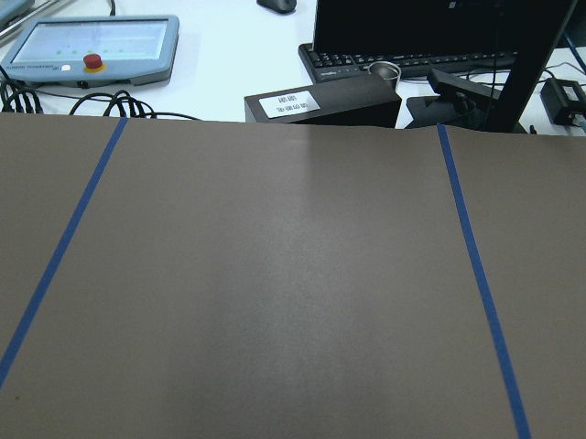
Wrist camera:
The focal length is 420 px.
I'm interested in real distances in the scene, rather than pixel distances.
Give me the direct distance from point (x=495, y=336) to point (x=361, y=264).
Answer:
5.0 in
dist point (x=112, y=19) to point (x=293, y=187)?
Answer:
25.2 in
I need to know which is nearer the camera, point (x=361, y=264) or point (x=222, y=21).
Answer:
Point (x=361, y=264)
